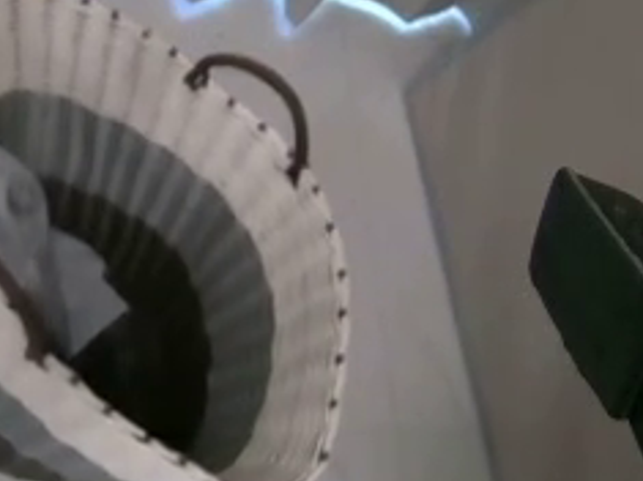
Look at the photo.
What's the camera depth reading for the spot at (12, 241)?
648 millimetres
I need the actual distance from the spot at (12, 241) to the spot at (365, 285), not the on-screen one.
801 millimetres
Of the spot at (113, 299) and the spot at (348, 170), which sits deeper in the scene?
The spot at (348, 170)
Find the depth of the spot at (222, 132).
873 millimetres
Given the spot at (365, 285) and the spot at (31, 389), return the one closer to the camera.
The spot at (31, 389)
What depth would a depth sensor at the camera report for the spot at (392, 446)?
1310 millimetres
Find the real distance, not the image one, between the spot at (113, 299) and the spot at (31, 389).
403 millimetres
